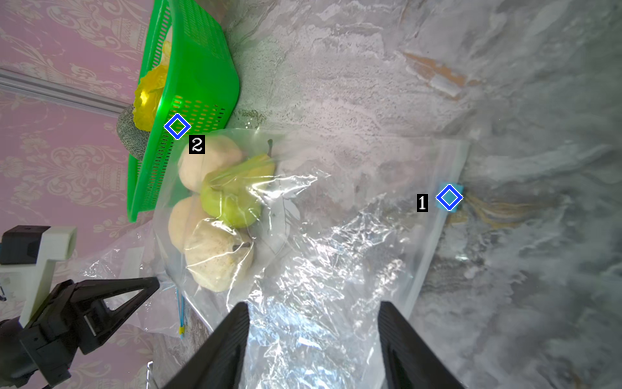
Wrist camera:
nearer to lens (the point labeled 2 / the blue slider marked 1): the blue slider marked 1
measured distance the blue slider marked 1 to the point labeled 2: 33 cm
